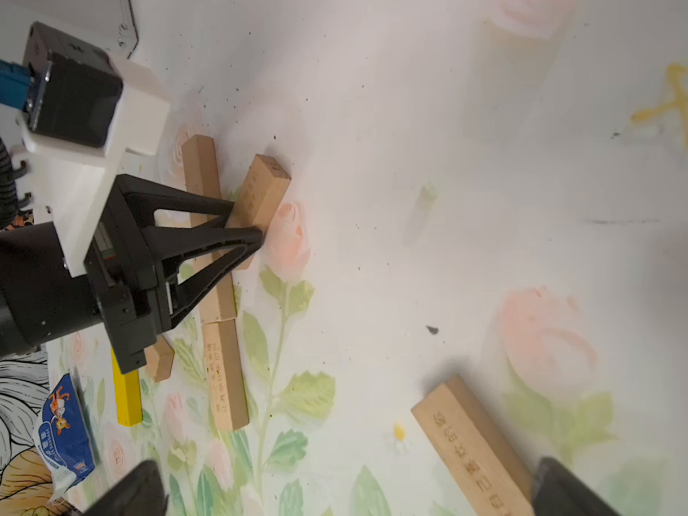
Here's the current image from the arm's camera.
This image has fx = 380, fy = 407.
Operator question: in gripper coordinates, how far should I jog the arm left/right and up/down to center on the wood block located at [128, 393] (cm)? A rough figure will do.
24 cm to the left, 22 cm down
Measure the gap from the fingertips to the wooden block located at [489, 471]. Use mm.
about 93 mm
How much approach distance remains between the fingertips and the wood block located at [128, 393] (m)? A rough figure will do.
about 0.24 m
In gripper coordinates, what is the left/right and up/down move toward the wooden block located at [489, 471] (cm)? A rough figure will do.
6 cm to the right, 6 cm down
